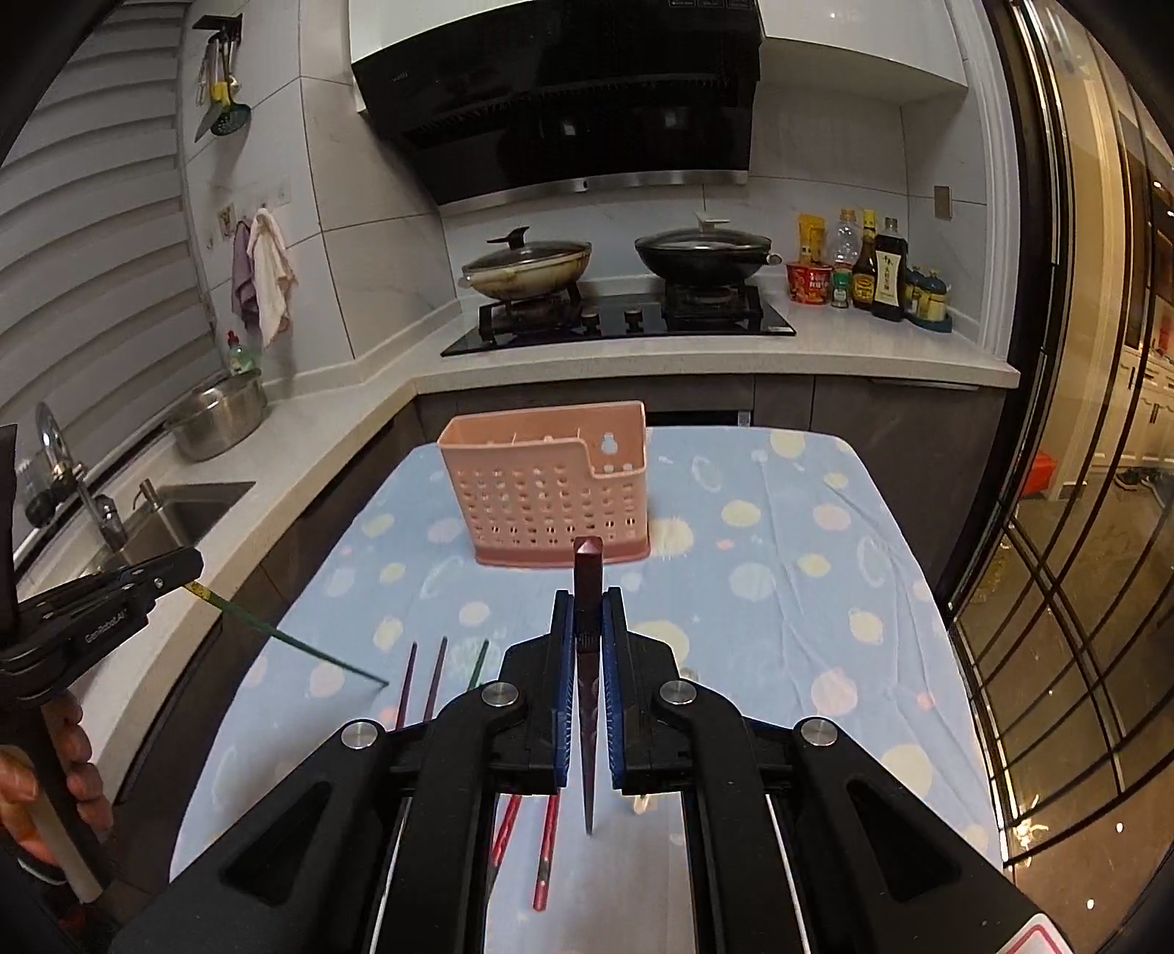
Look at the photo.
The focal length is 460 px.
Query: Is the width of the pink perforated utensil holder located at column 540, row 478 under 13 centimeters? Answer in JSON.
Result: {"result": false}
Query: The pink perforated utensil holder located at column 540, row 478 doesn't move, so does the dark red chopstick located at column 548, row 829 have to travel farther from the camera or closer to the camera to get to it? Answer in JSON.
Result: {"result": "farther"}
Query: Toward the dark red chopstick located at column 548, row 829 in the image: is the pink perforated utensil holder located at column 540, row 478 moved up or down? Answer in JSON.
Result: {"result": "down"}
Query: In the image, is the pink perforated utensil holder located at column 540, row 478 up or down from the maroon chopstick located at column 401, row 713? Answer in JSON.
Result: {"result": "up"}
